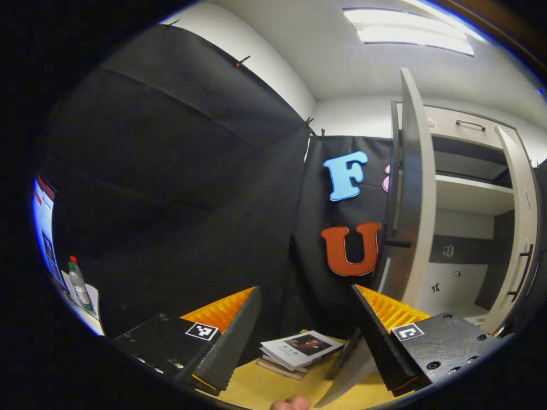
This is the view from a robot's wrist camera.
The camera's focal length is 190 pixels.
proximity winner the spot at (x=265, y=169) vs the spot at (x=327, y=93): the spot at (x=265, y=169)
lens-to-spot at (x=374, y=224) distance: 80.8 cm
the spot at (x=244, y=218) → the spot at (x=332, y=257) length: 50.3 cm
Euclidean distance the spot at (x=327, y=93) to the spot at (x=270, y=190): 181.7 cm
straight-line distance the spot at (x=265, y=169) to the spot at (x=247, y=266): 49.3 cm
the spot at (x=244, y=218) depth from viewpoint: 73.2 cm
sensor-to-spot at (x=247, y=266) distance: 74.1 cm
the spot at (x=270, y=190) depth: 84.3 cm
